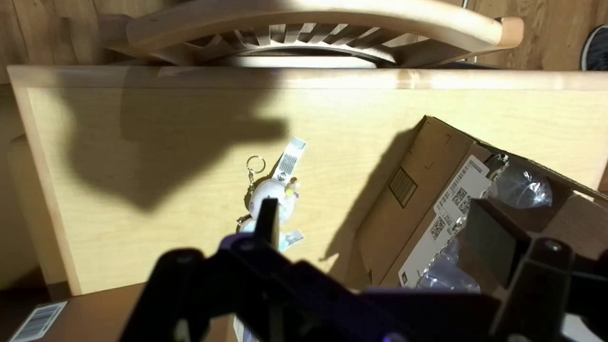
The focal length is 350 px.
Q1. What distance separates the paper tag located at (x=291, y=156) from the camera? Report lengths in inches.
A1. 20.8in

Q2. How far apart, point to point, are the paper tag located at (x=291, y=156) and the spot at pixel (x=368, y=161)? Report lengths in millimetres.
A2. 123mm

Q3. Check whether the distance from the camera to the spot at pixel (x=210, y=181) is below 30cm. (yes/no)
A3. no

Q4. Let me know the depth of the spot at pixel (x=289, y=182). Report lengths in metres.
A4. 0.546m

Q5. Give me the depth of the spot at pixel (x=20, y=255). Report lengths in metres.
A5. 0.805m

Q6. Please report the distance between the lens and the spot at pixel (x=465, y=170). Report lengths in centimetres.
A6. 38.6cm

